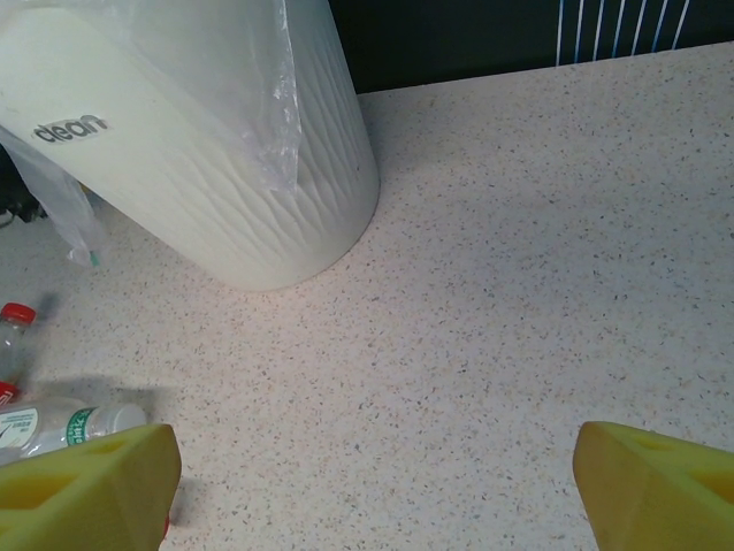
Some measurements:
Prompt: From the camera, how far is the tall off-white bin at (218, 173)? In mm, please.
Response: ~293 mm

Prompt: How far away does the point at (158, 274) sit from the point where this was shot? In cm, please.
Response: ~50.6 cm

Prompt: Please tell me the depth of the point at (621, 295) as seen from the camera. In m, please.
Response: ~0.346 m

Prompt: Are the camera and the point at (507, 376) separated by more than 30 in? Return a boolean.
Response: false

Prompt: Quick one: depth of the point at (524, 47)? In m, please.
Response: ~0.483 m

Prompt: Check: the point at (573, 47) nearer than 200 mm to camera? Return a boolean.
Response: false

